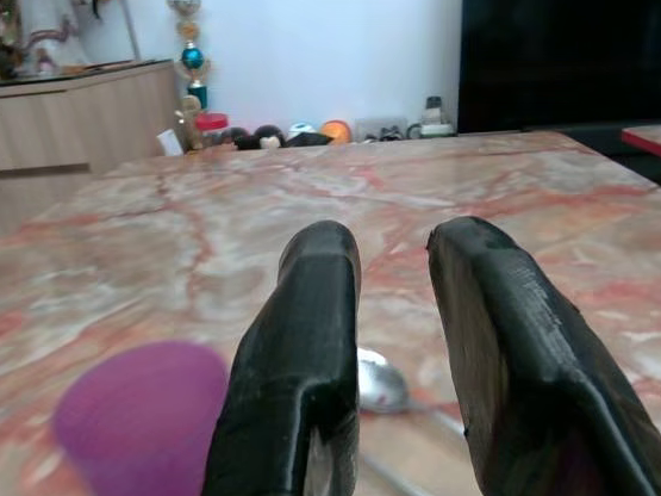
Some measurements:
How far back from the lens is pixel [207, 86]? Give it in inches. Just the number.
57.7

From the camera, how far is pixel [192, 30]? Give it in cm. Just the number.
138.2

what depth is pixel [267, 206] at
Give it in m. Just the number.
0.652

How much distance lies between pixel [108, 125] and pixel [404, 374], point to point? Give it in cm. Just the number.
98.3

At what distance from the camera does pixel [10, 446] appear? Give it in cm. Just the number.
28.7

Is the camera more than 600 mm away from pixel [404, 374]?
No.

